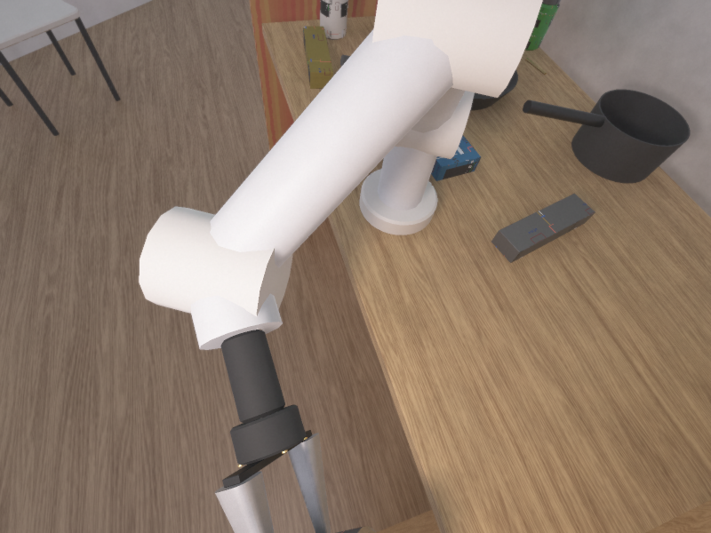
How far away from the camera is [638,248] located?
657 millimetres

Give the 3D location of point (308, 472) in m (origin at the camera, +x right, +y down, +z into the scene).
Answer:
(-0.044, 0.193, 0.349)

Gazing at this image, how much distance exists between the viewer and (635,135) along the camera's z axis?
802 millimetres

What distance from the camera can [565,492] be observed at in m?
0.444

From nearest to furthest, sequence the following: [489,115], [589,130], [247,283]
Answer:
[247,283] < [589,130] < [489,115]

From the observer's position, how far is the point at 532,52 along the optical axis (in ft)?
3.227

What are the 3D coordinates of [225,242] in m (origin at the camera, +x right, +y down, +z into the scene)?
(-0.113, -0.021, 0.322)

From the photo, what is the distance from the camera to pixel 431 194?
63.2 cm

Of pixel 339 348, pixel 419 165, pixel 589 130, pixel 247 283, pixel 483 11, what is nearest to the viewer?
pixel 483 11

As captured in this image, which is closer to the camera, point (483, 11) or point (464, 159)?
point (483, 11)

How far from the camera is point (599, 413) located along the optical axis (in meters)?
0.497

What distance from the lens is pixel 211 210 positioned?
5.776 feet

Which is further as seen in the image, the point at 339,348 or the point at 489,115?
the point at 339,348

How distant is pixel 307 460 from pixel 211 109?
2240mm

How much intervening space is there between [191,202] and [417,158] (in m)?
1.542

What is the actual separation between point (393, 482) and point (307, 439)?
1.048m

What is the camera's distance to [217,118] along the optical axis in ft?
6.911

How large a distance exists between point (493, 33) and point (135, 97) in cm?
246.4

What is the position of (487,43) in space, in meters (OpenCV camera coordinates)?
(0.094, -0.159, 0.265)

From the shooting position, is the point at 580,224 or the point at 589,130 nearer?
the point at 580,224

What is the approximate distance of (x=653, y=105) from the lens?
75.2 cm

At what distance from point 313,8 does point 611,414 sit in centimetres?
118.1

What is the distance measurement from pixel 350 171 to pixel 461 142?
0.476m
